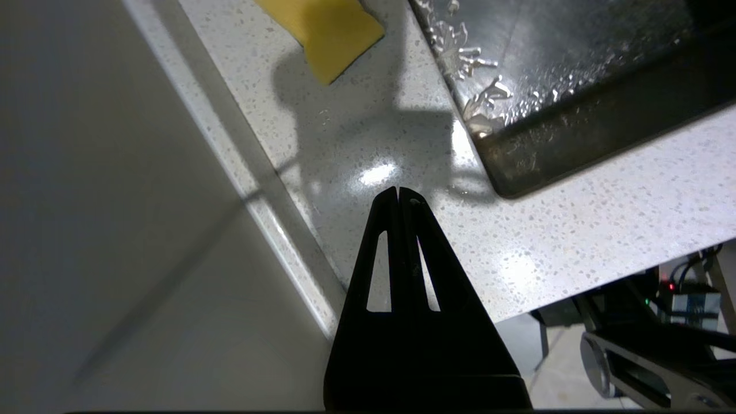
<question>Tell me how far into the scene the speckled countertop at (575,241) sits, measured from the camera. (in centimetres) A rough figure will do. Don't use digits.</question>
<answer>thirty centimetres</answer>
<question>How long would a straight line from the speckled countertop at (575,241) to pixel (595,77) be (centimetres)? A rough figure will do. Don't use digits.</question>
<answer>twenty-seven centimetres</answer>
<question>Any idea how far pixel (438,43) is from pixel (517,274) (centimetres)? A rough figure will do. Don't use digits.</question>
<answer>thirty-four centimetres</answer>
<question>What's the camera depth reading for pixel (438,43) (centimetres)? A rough figure will do. Don't use digits.</question>
<answer>fifty centimetres</answer>
